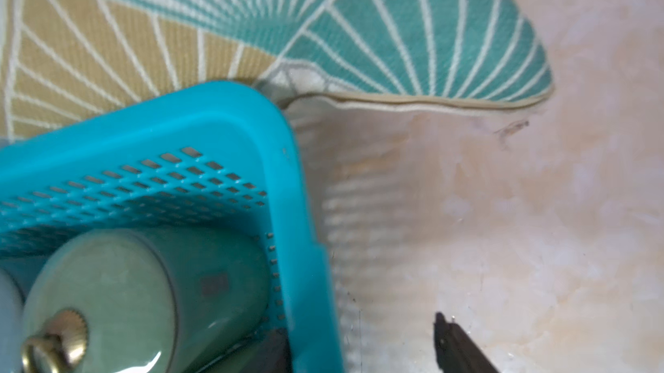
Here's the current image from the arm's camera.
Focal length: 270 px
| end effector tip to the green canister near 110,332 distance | 10.6 centimeters |
